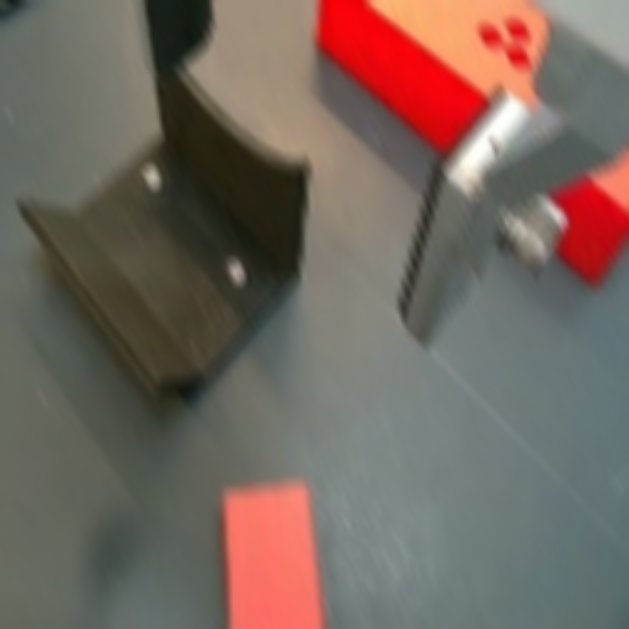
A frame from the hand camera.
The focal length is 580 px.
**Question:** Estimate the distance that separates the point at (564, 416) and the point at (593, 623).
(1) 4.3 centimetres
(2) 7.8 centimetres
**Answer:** (2) 7.8 centimetres

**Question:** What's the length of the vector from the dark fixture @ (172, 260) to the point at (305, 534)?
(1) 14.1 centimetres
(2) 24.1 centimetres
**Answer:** (1) 14.1 centimetres

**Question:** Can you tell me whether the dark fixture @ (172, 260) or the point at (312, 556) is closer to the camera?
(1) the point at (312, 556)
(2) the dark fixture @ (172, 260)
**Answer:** (1) the point at (312, 556)

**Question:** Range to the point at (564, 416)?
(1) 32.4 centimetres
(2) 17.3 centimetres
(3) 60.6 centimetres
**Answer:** (1) 32.4 centimetres

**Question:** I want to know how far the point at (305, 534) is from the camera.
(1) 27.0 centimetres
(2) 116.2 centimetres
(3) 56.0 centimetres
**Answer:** (1) 27.0 centimetres

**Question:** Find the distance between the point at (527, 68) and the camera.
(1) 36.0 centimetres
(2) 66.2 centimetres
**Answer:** (1) 36.0 centimetres

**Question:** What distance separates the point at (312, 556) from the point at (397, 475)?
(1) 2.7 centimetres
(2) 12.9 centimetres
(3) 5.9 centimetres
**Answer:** (3) 5.9 centimetres

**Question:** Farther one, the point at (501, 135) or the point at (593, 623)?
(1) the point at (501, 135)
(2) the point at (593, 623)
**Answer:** (2) the point at (593, 623)

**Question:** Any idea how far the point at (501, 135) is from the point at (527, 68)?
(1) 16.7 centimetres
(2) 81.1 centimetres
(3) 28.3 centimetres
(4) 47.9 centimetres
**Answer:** (3) 28.3 centimetres

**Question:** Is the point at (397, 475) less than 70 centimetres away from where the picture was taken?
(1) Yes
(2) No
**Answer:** (1) Yes

